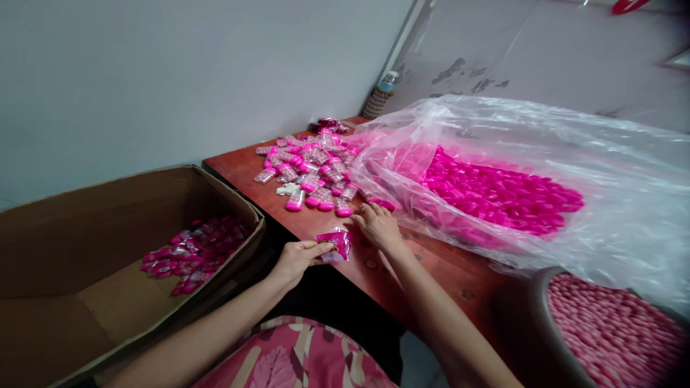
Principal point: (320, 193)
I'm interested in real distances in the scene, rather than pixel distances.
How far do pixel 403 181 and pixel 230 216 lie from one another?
697 millimetres

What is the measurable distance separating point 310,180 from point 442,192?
33.9cm

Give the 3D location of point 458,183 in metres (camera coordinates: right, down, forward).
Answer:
(0.355, -0.033, 0.432)

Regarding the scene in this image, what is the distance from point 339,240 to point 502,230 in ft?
1.043

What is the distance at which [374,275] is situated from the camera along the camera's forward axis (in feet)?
1.096

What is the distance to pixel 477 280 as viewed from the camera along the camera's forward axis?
0.365m

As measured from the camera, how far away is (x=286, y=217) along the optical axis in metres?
0.394

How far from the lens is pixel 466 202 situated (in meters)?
0.414

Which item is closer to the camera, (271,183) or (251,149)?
(271,183)

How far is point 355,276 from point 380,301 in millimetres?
65

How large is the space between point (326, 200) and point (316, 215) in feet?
0.190

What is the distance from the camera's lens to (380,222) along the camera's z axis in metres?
0.341

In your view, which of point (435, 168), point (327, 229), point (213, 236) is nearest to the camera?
point (327, 229)

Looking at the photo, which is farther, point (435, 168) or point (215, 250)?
point (215, 250)

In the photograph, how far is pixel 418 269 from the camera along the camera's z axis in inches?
10.78

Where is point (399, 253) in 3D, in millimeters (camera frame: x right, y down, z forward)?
(138, 140, 292)

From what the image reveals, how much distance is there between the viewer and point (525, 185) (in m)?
0.460

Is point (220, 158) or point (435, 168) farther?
point (220, 158)

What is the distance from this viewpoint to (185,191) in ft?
1.721

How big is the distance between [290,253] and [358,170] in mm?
307

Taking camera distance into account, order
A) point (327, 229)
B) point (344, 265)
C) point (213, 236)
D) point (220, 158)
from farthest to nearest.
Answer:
1. point (213, 236)
2. point (220, 158)
3. point (327, 229)
4. point (344, 265)

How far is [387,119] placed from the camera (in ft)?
1.440

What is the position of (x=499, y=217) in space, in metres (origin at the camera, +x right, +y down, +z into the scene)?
(0.423, 0.077, 0.396)
